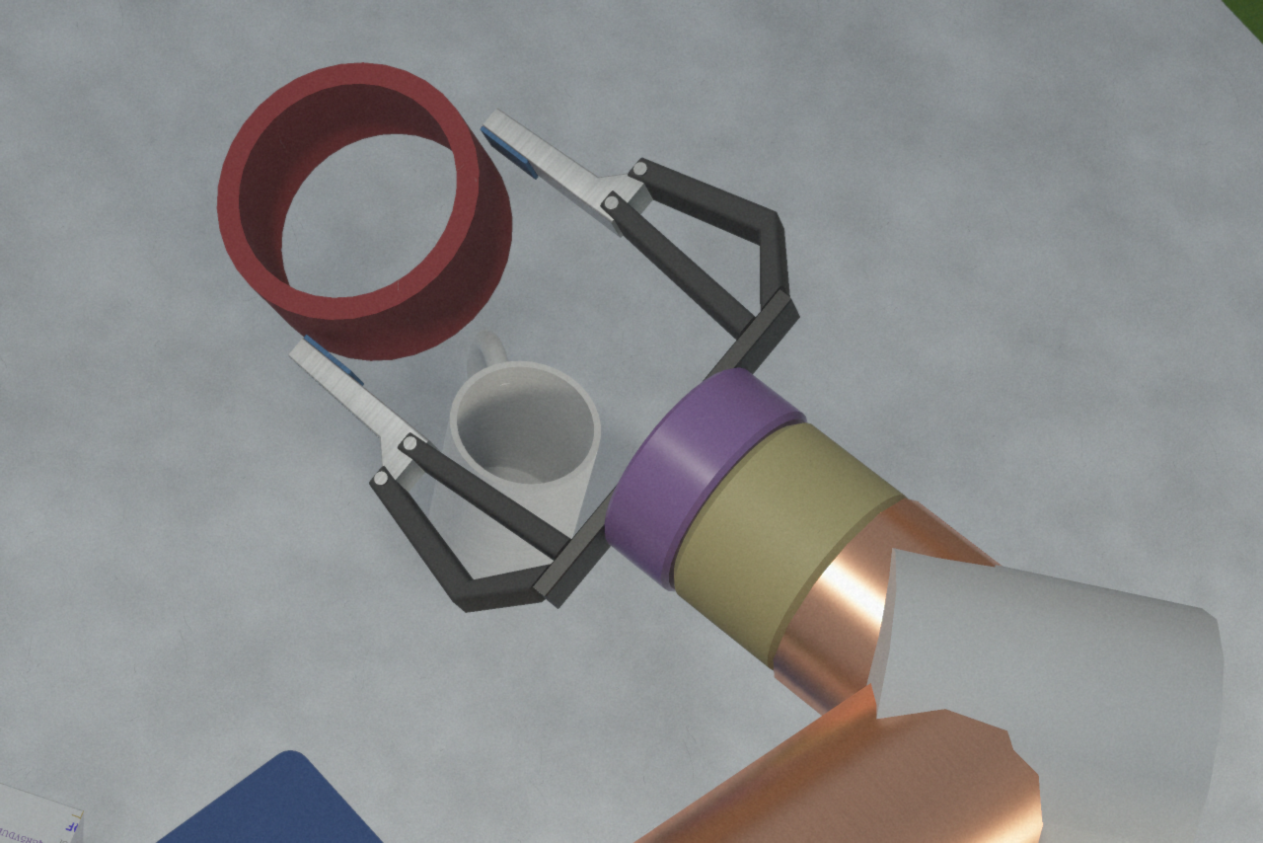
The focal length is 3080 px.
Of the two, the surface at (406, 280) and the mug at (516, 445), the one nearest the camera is the surface at (406, 280).
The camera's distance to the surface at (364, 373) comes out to 4.7 feet.
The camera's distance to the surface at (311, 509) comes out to 4.6 feet.
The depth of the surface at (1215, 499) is 4.8 feet.
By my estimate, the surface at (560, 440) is 4.5 feet from the camera.
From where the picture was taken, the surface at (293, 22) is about 5.0 feet away.
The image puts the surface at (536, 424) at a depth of 4.5 feet.
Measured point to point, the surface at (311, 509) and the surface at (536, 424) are 0.4 feet apart.
